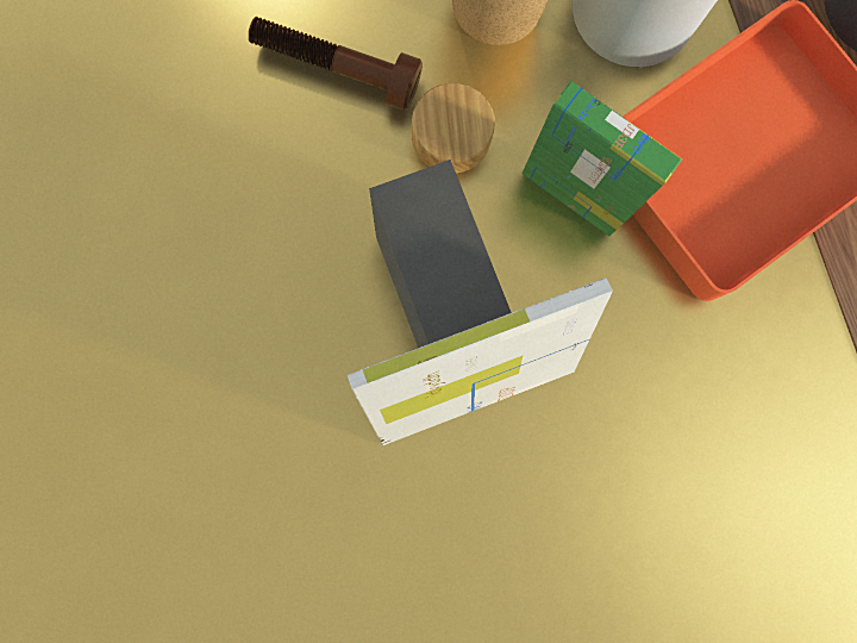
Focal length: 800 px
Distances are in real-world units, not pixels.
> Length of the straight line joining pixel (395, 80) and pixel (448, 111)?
0.034 metres.
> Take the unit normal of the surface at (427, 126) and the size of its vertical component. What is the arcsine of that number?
90 deg.
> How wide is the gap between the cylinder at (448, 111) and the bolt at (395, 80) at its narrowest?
0.005 metres.
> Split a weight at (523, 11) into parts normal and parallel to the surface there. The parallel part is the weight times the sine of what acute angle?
86 deg.
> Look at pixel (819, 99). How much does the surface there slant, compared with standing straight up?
90 deg.
